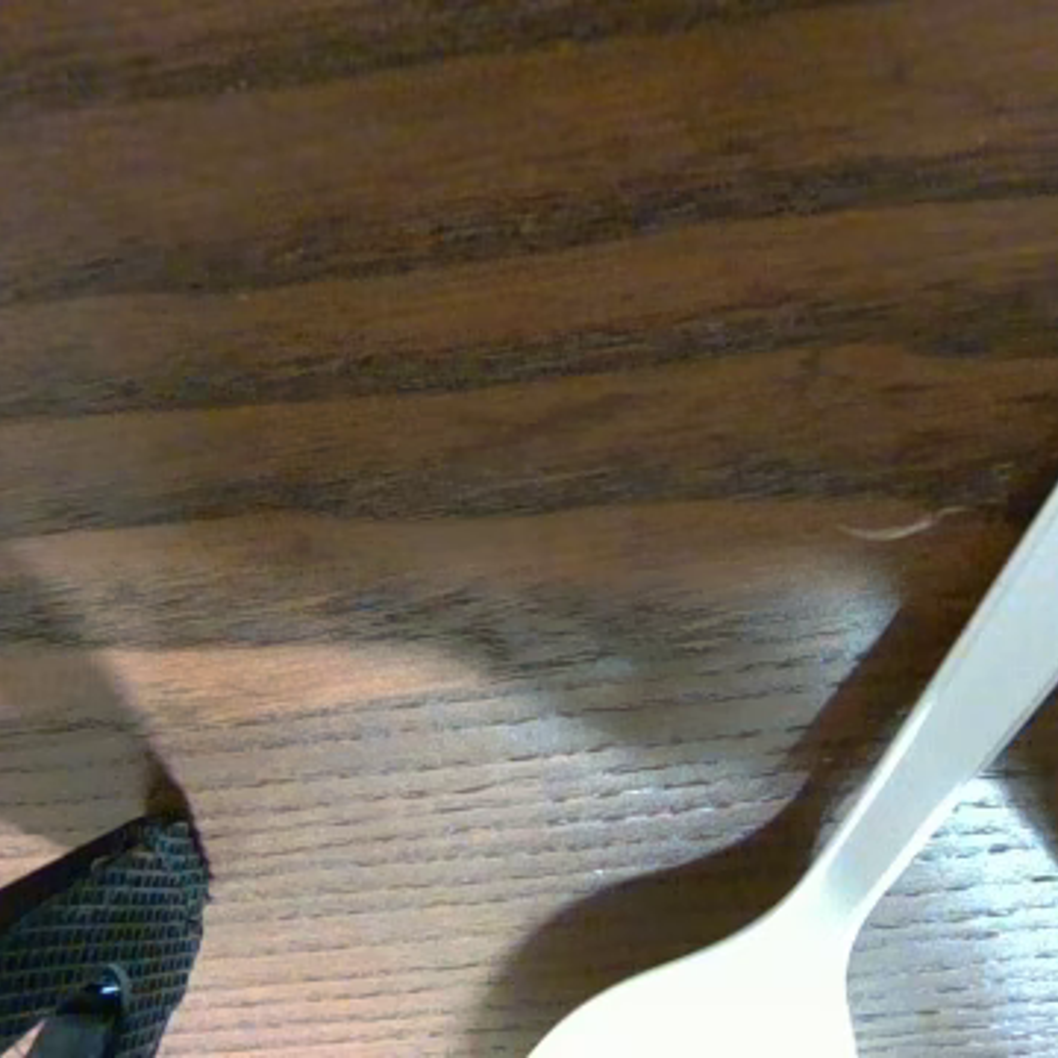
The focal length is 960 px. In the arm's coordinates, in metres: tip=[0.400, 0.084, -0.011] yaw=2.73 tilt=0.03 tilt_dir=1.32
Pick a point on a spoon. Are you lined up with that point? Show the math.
Spoon: at (745, 997)
Spot straight below the gripper: (628, 856)
Error right in the image: about 0.011 m
Error up in the image: about -0.011 m
Image right, in the arm's axes = (cos(yaw), sin(yaw)) = (cos(2.73), sin(2.73)) = (-0.916, 0.400)
Image up, in the arm's axes = (-sin(yaw), cos(yaw)) = (-0.400, -0.916)
Move = error right * image right + error up * image up = 0.011 * (-0.916, 0.400) + (-0.011) * (-0.400, -0.916) = (-0.006, 0.014) m
Goal = tip + move = (0.400, 0.084) + (-0.006, 0.014) = (0.394, 0.098) m
Length of the move = sqrt((-0.006)^2 + 0.014^2) = 0.015 m
Lined up (within 0.02 m)? 0.015 < 0.02, so yes
